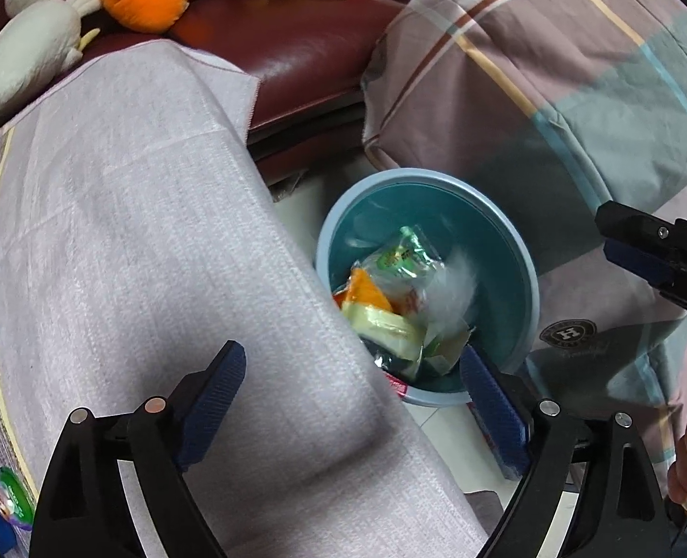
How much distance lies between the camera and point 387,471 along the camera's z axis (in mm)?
135

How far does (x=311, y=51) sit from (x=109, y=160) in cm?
38.9

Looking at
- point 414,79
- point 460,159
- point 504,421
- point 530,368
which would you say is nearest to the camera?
point 504,421

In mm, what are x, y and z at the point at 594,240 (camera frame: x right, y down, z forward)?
(262, -37, 229)

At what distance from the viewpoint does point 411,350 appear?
1.071 feet

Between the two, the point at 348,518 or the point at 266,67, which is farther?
the point at 266,67

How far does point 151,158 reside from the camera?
17.1cm

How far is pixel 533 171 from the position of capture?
0.846ft

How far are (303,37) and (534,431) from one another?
0.582 m

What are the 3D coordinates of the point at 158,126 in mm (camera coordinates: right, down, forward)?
(-150, -120, 183)

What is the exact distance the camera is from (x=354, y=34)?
0.413 m

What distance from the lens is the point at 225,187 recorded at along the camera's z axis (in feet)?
0.573

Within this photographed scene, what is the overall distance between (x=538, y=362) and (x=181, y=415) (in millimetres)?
461

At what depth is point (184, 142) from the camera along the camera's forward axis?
182mm

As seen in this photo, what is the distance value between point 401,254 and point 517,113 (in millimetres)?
217

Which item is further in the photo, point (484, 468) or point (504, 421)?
point (484, 468)

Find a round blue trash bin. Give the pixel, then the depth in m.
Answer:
(514,242), 0.290 m

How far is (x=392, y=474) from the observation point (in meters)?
0.134
